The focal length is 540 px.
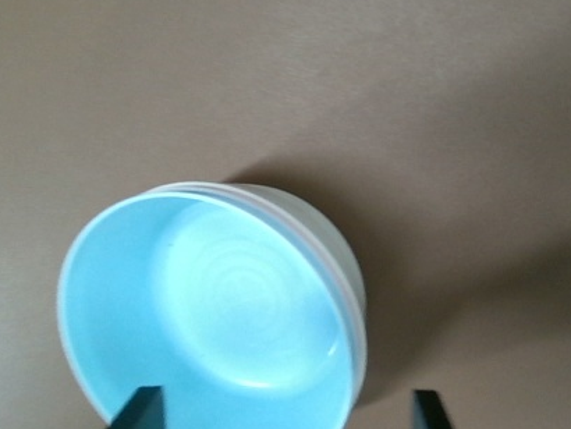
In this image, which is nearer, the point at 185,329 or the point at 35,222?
the point at 185,329

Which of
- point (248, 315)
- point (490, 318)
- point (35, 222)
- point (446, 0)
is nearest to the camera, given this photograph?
point (446, 0)

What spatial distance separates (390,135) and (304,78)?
0.141 ft

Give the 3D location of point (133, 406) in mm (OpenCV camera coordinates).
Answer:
(-39, 50, 142)

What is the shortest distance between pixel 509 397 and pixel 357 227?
0.320ft

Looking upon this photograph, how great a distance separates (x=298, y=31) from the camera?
0.218 meters

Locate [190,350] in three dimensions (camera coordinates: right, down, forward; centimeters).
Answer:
(-4.4, 6.3, 25.4)

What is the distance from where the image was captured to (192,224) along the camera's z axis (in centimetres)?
23.9

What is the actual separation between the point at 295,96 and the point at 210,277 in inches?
3.46

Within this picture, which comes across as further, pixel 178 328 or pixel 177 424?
pixel 178 328

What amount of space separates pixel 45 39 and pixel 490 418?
27.1 centimetres

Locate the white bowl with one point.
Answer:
[336,247]

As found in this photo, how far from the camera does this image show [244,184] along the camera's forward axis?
234 mm

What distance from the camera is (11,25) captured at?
0.892ft

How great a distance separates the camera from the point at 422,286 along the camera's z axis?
0.738 ft

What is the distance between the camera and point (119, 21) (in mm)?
249

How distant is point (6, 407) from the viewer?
0.349 meters

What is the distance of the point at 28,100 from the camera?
0.280 metres
